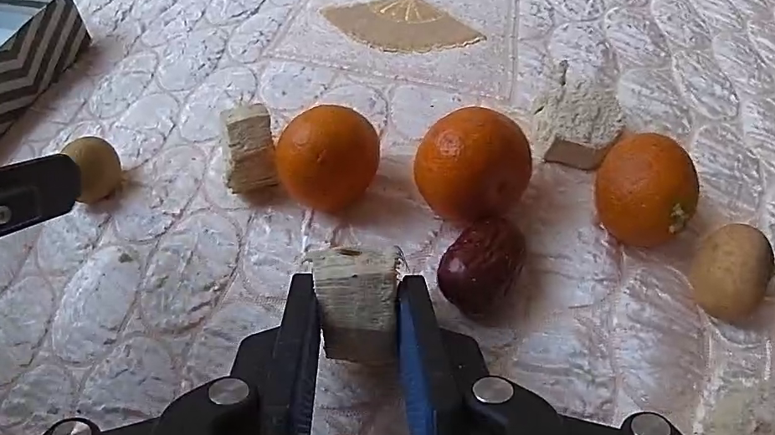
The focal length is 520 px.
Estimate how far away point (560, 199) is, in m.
0.152
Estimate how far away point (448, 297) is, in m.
0.128
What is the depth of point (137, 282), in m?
0.153
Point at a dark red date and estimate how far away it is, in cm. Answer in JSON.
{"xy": [479, 268], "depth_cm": 12.4}
